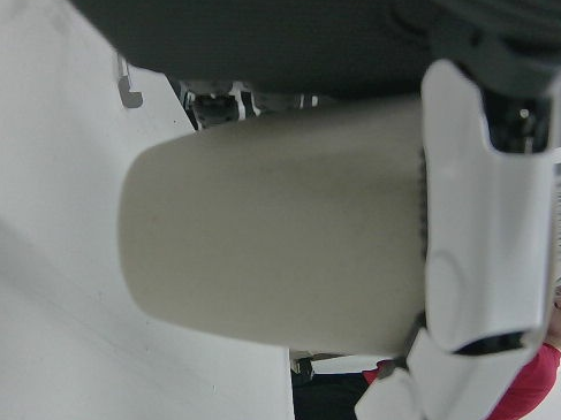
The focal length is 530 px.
The camera is separated from the spot at pixel (x=166, y=113) by 69.7 cm.
Straight-line distance, the spot at pixel (x=386, y=126) to the spot at pixel (x=328, y=201): 1.9 cm.
Comparing how far the spot at pixel (x=30, y=317) and the spot at pixel (x=386, y=126) are from the camera, the nearer is the spot at pixel (x=386, y=126).
Going straight from the spot at pixel (x=460, y=406) to the spot at pixel (x=130, y=231) covers 8.7 cm.
The distance between the lens and the spot at pixel (x=328, y=201) is 10.9 cm.
The range offset of the spot at pixel (x=130, y=231) beyond the spot at pixel (x=460, y=406) is 4.2 cm.
The spot at pixel (x=290, y=24) appears at a camera distance of 8.3 cm.
Measured point to point, the spot at pixel (x=290, y=24) and the spot at pixel (x=30, y=317) are 32.8 cm apart.
